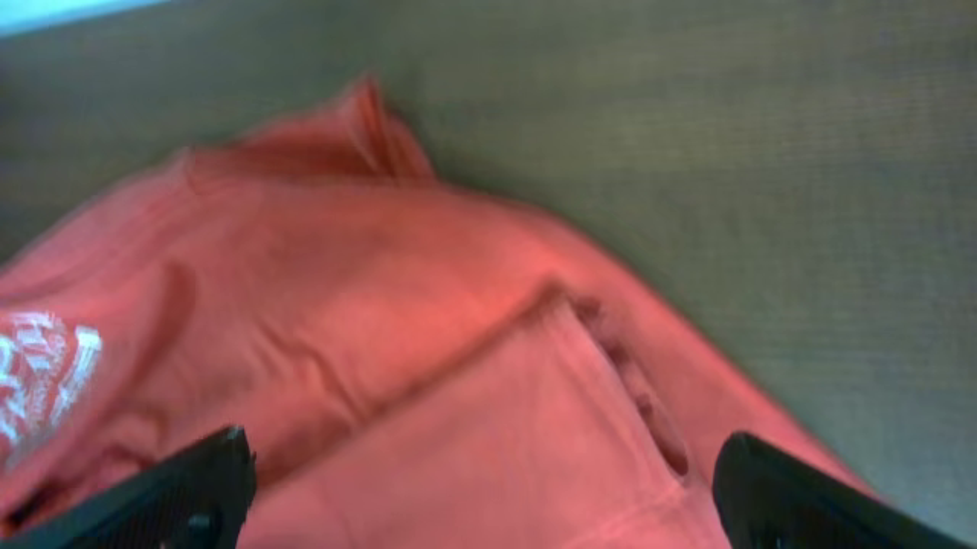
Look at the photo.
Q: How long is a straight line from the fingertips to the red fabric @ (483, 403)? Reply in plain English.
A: roughly 14.0 cm
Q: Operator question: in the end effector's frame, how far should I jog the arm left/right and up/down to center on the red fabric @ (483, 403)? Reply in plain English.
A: It's 0.1 cm to the left and 8.1 cm down.
